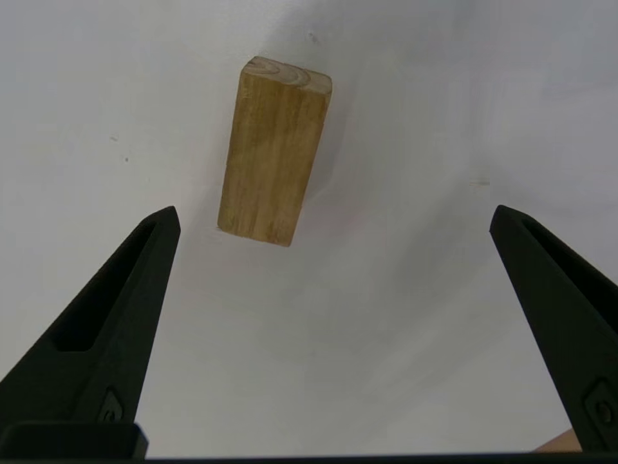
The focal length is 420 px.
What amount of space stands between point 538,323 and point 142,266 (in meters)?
0.097

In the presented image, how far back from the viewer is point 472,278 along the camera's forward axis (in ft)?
0.662

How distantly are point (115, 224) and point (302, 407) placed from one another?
15.9 centimetres

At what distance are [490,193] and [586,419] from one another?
0.112m

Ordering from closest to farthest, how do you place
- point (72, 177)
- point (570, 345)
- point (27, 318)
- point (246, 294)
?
point (570, 345), point (72, 177), point (246, 294), point (27, 318)

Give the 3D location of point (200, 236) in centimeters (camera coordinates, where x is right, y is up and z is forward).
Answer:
(-5.2, -0.2, 20.1)

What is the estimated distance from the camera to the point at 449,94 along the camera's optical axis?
158 millimetres

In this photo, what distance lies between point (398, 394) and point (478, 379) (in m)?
0.047

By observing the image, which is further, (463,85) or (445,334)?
(445,334)

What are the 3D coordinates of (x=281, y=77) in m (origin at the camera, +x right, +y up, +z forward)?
(-0.009, 0.051, 0.137)

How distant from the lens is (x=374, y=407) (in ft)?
0.847

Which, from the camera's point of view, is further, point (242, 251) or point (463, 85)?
point (242, 251)

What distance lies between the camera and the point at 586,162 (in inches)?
6.59

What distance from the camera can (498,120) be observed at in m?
0.162

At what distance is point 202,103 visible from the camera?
0.167 metres

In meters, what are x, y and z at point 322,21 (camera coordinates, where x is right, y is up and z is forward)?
(0.005, 0.075, 0.149)

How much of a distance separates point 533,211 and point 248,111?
0.130 metres

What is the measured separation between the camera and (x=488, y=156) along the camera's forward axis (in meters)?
0.170

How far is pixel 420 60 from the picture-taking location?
15.3cm

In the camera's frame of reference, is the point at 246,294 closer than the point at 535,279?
No

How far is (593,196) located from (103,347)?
0.191 metres

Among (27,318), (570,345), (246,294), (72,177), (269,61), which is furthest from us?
(27,318)

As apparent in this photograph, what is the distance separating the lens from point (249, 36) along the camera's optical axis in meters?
0.153
